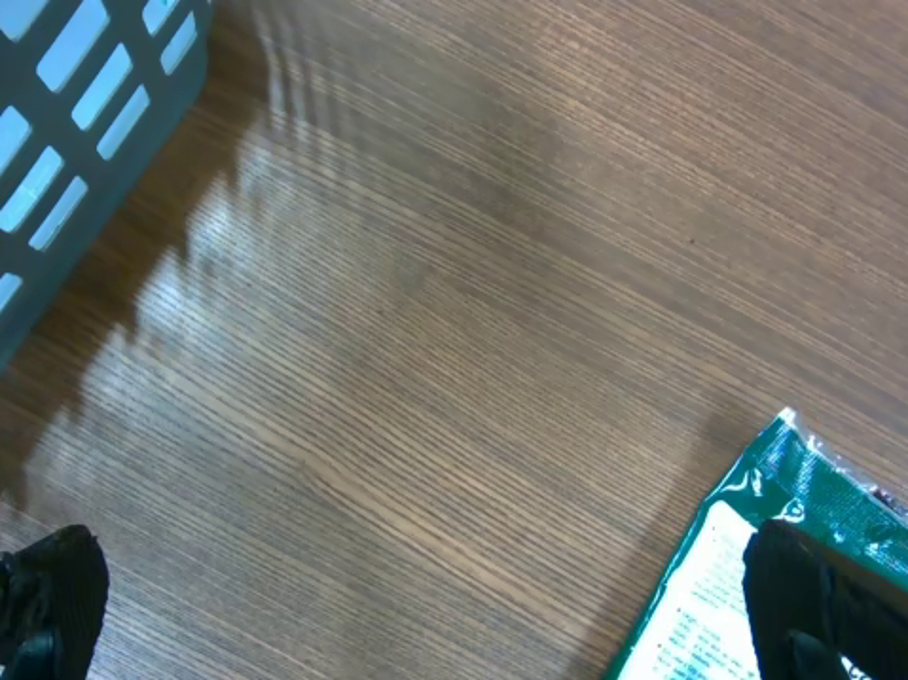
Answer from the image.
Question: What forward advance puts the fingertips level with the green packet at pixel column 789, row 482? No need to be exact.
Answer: 13 cm

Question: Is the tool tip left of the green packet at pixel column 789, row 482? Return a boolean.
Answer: True

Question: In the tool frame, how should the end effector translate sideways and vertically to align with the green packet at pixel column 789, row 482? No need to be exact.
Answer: 15 cm to the right, then 9 cm down

